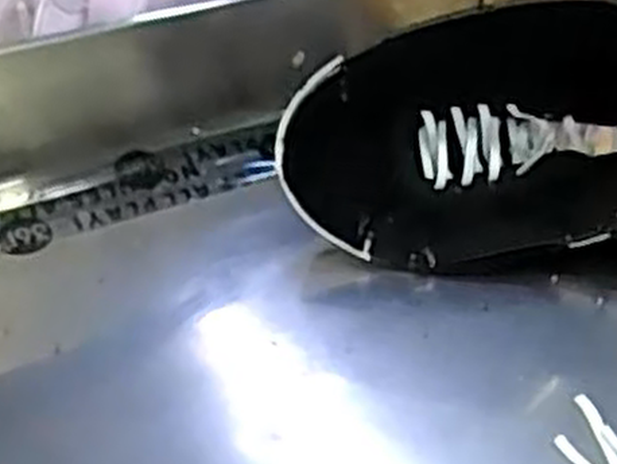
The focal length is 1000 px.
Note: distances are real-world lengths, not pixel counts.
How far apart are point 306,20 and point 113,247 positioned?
24.1 cm

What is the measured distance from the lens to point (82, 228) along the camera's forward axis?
67.0 centimetres

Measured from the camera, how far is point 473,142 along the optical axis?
652 mm

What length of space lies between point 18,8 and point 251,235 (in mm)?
266

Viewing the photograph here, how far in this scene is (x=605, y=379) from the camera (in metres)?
0.527

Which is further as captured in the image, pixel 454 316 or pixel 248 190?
pixel 248 190

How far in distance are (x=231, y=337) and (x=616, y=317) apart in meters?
0.227

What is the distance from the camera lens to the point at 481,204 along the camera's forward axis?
63.6cm

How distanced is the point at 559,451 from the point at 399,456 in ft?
0.257

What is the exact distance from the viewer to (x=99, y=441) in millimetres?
522

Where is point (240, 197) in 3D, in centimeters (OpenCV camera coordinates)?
(-4.6, -2.3, 69.5)

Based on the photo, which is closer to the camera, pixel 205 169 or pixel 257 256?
pixel 257 256

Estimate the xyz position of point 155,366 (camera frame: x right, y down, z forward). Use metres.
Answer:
(-0.086, 0.076, 0.566)

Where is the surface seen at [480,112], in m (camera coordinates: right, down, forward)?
(0.112, -0.077, 0.655)

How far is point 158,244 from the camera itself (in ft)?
2.154

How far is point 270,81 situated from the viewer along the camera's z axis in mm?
808

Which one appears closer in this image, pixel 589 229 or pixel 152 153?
pixel 589 229

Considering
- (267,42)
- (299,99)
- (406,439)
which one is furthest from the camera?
(267,42)

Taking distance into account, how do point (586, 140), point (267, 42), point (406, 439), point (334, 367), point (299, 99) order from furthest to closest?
point (267, 42) → point (586, 140) → point (299, 99) → point (334, 367) → point (406, 439)

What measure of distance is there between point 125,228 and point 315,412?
0.212 meters

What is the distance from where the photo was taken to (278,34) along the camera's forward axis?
779 mm

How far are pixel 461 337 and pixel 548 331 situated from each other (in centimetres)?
5.3

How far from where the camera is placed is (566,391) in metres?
0.515
